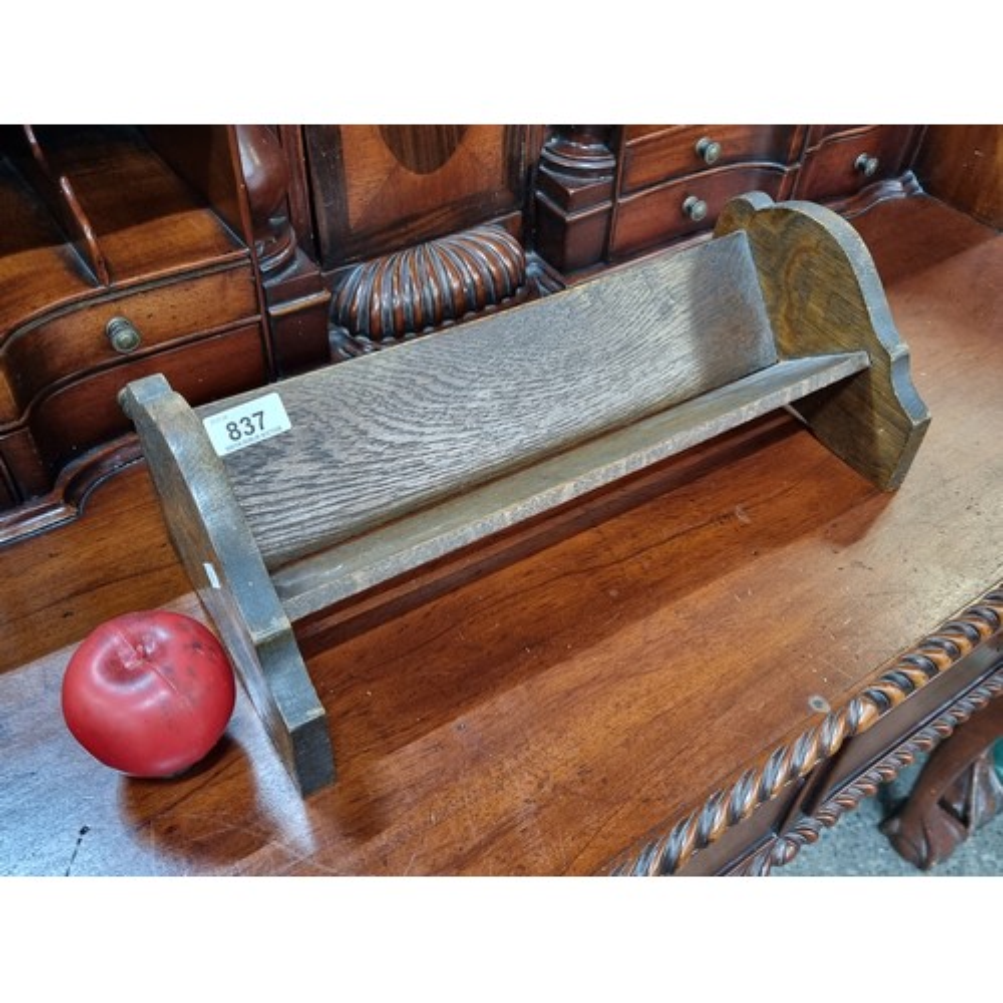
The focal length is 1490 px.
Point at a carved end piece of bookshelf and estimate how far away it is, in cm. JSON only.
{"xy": [229, 576], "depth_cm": 67.6}
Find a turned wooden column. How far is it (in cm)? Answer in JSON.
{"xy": [283, 251], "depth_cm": 86.7}
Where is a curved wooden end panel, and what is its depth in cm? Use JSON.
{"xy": [835, 319], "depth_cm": 85.4}
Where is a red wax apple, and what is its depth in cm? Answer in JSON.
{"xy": [149, 693], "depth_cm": 68.6}
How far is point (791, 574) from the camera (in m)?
0.824
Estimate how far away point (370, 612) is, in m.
0.798
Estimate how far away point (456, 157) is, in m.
0.945
